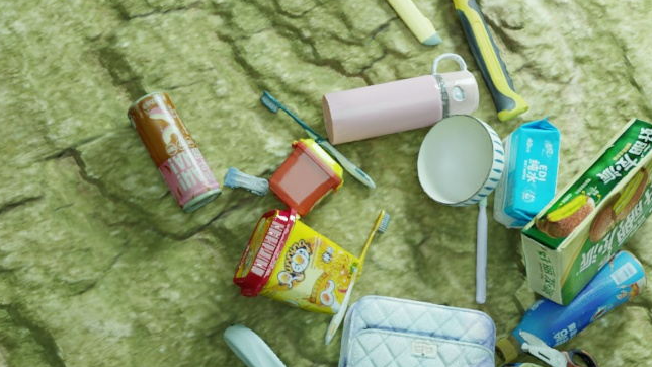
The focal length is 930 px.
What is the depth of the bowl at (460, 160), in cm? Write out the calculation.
Opposite edges: (460, 115), (460, 206)
True span parallel to the image plane ≈ 11.7 cm
Apparent span = 206 - 115 = 91 px
Distance = focal length * true span / apparent span = 930 * 11.7 / 91 = 119.6 cm
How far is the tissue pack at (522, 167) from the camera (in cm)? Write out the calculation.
Opposite edges: (539, 119), (520, 228)
True span parallel to the image plane ≈ 14.3 cm
Apparent span = sqrt((539 - 520)^2 + (228 - 119)^2) = 111 px
Distance = focal length * true span / apparent span = 930 * 14.3 / 111 = 119.8 cm
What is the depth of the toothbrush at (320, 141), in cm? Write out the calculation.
Opposite edges: (262, 95), (375, 186)
True span parallel to the image plane ≈ 18.9 cm
Apparent span = sqrt((375 - 262)^2 + (186 - 95)^2) = 145 px
Distance = focal length * true span / apparent span = 930 * 18.9 / 145 = 121.2 cm
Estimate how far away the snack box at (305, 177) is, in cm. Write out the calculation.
Opposite edges: (327, 152), (281, 201)
True span parallel to the image plane ≈ 8.3 cm
Apparent span = sqrt((327 - 281)^2 + (201 - 152)^2) = 67 px
Distance = focal length * true span / apparent span = 930 * 8.3 / 67 = 115.2 cm
